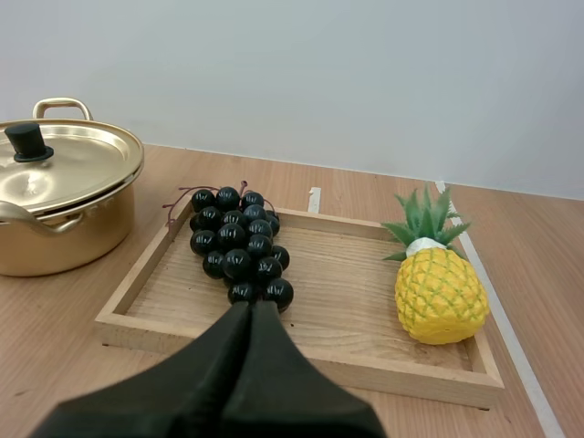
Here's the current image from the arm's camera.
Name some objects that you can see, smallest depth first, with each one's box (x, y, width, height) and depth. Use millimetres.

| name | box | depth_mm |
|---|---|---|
| yellow toy pineapple | [382, 186, 107, 159] | 221 |
| black grape bunch | [190, 182, 104, 130] | 257 |
| gold metal pot | [0, 98, 143, 178] | 261 |
| wooden tray | [96, 201, 407, 207] | 268 |

